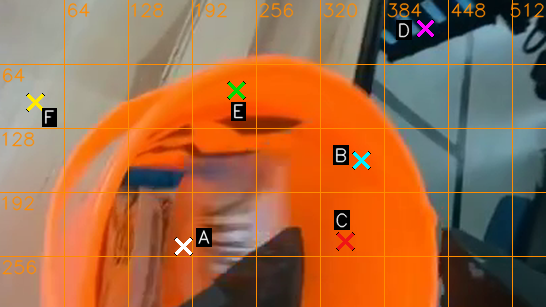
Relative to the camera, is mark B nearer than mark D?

yes

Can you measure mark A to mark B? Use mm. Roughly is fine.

approx. 100 mm

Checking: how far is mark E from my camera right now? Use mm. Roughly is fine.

approx. 166 mm

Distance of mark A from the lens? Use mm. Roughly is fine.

approx. 226 mm

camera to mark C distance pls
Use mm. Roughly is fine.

approx. 219 mm

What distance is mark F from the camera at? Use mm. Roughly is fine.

approx. 217 mm

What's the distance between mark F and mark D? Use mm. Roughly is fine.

approx. 534 mm

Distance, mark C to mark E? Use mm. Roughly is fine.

approx. 100 mm

